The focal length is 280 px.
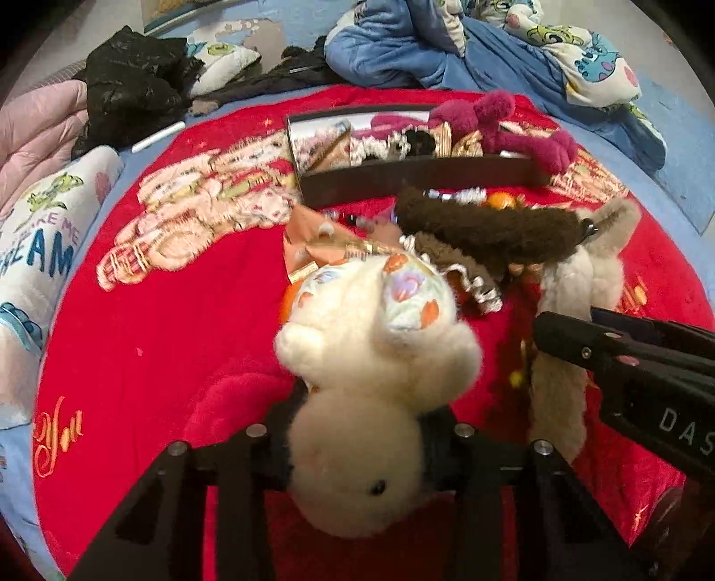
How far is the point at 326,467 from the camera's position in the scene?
0.228 ft

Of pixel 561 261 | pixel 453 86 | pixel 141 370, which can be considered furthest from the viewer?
pixel 453 86

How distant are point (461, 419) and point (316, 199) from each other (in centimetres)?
20.4

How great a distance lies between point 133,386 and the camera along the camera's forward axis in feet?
0.44

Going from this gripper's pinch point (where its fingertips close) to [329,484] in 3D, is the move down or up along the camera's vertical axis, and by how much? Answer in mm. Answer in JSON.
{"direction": "down", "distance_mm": 17}

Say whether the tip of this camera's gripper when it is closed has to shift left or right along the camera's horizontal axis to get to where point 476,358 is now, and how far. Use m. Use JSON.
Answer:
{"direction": "right", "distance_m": 0.038}

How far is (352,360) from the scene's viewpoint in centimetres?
8.4

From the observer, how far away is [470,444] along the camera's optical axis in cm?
7.1

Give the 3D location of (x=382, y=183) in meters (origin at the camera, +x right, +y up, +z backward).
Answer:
(0.021, 0.112, -0.229)

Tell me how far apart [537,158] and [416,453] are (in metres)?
0.31

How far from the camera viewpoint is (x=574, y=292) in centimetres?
10.9

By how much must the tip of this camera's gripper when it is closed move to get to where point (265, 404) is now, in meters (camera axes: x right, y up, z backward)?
(-0.050, -0.018, -0.005)

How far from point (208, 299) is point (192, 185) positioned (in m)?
0.21

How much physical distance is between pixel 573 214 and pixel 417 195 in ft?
0.32

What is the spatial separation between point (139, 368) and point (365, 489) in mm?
171

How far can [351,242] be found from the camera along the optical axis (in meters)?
0.18

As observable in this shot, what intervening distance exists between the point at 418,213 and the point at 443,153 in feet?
0.49

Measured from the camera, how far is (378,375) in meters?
0.08

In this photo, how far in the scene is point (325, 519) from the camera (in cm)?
6.7

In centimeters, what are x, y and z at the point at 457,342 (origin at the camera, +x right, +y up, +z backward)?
(3.0, -1.1, -8.0)

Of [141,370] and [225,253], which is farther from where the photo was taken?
[225,253]

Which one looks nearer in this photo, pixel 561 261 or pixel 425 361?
pixel 425 361

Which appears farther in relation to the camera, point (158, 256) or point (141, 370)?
point (158, 256)

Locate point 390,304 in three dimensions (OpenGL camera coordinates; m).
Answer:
(0.009, 0.001, -0.078)

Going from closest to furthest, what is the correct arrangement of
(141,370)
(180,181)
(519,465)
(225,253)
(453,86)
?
(519,465) < (141,370) < (225,253) < (180,181) < (453,86)

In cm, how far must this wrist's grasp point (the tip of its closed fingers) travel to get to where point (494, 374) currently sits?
8.1

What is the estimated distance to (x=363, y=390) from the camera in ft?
0.27
